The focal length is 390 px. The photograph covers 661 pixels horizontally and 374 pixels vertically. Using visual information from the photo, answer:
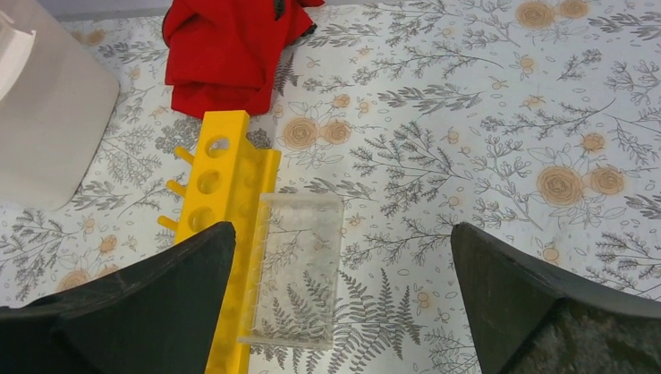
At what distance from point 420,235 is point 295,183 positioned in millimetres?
137

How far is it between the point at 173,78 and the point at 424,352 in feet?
1.246

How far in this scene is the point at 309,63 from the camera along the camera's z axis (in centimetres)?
45.5

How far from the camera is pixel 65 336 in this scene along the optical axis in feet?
0.203

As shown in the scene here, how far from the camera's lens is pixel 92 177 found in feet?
1.507

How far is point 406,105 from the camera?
40.9cm

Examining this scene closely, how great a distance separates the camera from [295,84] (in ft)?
1.470

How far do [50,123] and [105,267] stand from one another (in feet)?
0.520

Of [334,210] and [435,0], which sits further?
[435,0]

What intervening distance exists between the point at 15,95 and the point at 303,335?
0.342 m

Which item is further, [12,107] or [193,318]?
[12,107]

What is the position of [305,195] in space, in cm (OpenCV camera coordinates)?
(-2.4, 0.8, 38.1)

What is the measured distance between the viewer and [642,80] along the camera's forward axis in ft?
1.199

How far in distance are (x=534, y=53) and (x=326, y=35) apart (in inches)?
9.21

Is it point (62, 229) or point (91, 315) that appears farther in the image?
point (62, 229)

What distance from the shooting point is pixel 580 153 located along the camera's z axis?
0.353 meters

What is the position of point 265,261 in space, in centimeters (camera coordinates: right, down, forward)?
(-6.3, 7.2, 37.8)

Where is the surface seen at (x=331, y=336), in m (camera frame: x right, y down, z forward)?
(0.001, 0.132, 0.341)

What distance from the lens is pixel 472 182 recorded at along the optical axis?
1.195ft

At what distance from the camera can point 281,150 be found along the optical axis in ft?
1.378

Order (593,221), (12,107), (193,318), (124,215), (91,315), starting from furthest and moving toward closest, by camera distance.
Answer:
(124,215)
(12,107)
(593,221)
(193,318)
(91,315)

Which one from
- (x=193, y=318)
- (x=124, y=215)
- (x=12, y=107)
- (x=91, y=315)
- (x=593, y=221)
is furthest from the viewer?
(x=124, y=215)

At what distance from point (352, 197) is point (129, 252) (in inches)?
9.59
